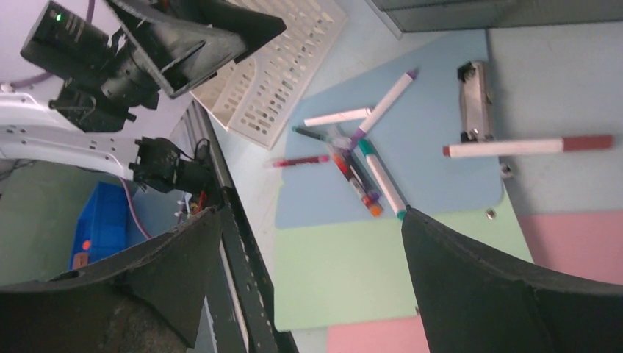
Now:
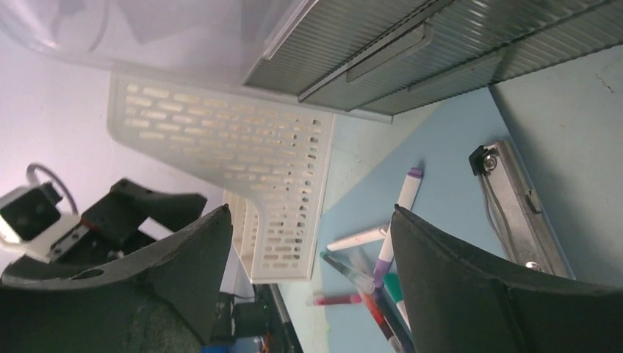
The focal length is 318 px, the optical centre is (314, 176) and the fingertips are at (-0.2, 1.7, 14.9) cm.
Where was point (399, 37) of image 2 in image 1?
out of view
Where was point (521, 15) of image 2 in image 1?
out of view
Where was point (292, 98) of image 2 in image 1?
out of view
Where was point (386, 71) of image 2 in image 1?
out of view
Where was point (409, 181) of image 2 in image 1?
[405, 78]
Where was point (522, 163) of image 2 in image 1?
[489, 79]
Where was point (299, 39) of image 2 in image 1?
out of view
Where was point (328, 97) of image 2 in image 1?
out of view
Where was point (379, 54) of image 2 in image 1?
out of view
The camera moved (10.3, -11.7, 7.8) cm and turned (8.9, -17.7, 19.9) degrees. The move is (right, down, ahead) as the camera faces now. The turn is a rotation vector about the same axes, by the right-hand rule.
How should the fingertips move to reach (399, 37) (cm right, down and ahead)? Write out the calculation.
Same point in image 1: out of view, so can't triangulate
Depth ≈ 15.8 cm
Right of the camera = (x - centre x) · depth / focal length = (399 - 314) · 15.8 / 318 = 4.2 cm
Down from the camera = (y - centre y) · depth / focal length = (37 - 176) · 15.8 / 318 = -6.9 cm
From the fingertips = (right, down, depth) - fingertips = (4.2, -6.9, 15.8) - (-0.2, 1.7, 14.9) = (4.4, -8.6, 0.9) cm
Would closing now pinch that exact spot? no
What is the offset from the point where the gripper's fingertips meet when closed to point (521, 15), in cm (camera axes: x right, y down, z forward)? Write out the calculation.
Same point in image 1: out of view, so can't triangulate
Depth ≈ 13.4 cm
Right of the camera ≈ 8.9 cm
Down from the camera ≈ -6.9 cm
From the fingertips = (right, down, depth) - fingertips = (8.9, -6.9, 13.4) - (-0.2, 1.7, 14.9) = (9.1, -8.6, -1.5) cm
Would closing now pinch that exact spot? no
